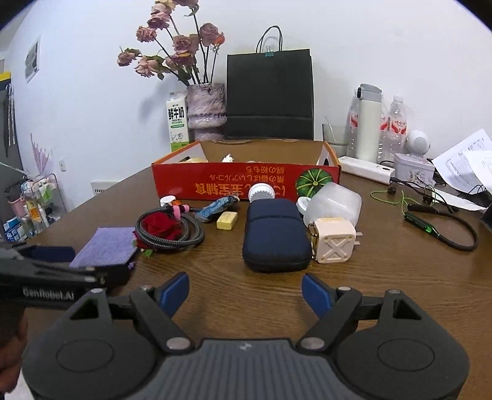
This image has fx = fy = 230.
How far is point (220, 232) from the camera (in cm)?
30.7
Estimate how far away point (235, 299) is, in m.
0.204
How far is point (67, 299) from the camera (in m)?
0.113
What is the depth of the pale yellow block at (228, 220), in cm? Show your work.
True span ≈ 2.6 cm
Edge pixels: (217, 219), (236, 221)
Span in the image = √((236 - 217)² + (221 - 219)²) = 19 px
Distance from the camera = focal length · true span / span in the image = 230 · 2.6 / 19 = 31.5 cm
